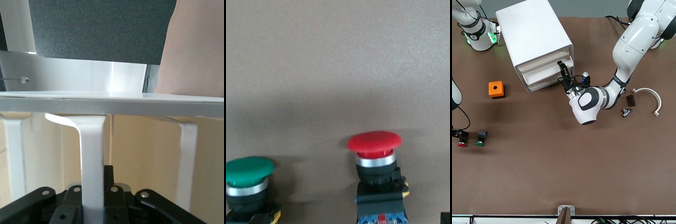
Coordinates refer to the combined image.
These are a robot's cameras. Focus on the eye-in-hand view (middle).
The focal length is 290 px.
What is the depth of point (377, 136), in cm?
21.3
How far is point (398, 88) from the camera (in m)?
0.221
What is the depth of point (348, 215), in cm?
23.4
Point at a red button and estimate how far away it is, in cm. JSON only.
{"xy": [375, 144], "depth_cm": 19.9}
